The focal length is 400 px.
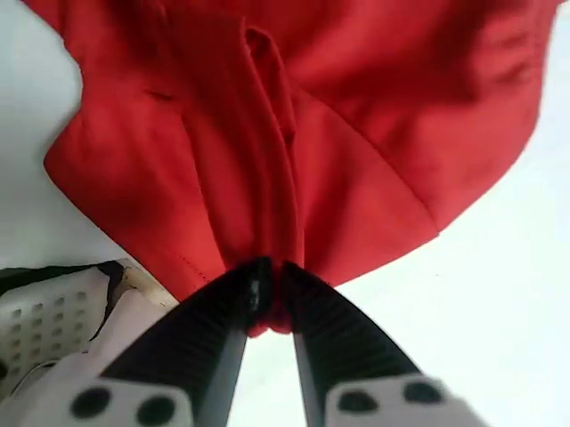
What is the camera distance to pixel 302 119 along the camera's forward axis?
165 millimetres

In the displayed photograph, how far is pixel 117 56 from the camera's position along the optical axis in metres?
0.16

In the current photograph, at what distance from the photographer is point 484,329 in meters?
0.22

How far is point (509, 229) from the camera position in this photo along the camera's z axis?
0.20 m

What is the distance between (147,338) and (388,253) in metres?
0.12

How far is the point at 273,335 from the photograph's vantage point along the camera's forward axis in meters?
0.22

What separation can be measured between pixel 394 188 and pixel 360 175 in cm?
1.6

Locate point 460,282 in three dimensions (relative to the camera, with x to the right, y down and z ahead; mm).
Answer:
(87, 36, 211)

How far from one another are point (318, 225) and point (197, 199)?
5.3cm

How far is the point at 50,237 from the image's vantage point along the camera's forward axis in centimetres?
18.9

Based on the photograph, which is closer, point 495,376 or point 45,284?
point 45,284

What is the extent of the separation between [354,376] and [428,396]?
1.5 centimetres

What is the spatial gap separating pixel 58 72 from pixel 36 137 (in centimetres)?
3.0

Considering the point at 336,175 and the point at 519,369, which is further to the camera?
the point at 519,369

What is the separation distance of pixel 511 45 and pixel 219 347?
15.7 cm

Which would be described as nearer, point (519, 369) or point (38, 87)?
point (38, 87)

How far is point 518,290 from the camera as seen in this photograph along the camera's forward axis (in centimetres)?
21.4

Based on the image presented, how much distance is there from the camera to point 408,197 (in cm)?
17.6

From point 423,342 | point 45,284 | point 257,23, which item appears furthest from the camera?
point 423,342

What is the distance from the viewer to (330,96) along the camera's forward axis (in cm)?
16.6

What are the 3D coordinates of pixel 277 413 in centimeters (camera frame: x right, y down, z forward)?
(-1.0, 11.8, 23.8)

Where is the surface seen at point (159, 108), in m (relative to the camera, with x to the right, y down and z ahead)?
(-0.055, -0.043, 0.166)

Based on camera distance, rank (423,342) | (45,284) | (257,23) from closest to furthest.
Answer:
(257,23), (45,284), (423,342)
